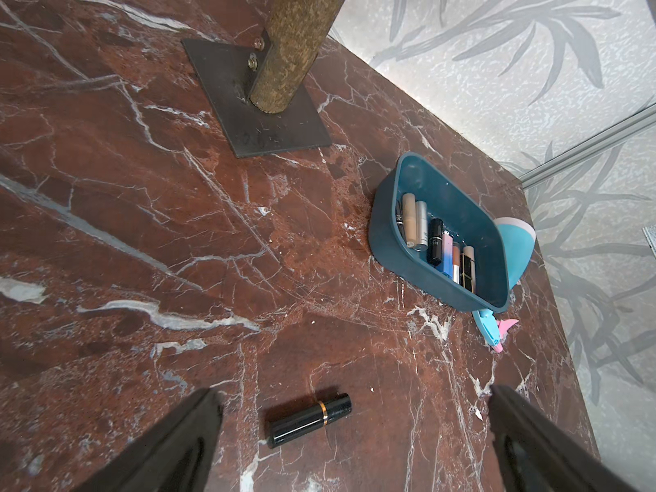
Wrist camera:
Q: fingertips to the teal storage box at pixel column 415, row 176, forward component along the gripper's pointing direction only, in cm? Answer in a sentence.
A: Along the gripper's pointing direction, the teal storage box lies ahead of the fingertips by 36.0 centimetres.
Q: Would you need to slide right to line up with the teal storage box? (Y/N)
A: Y
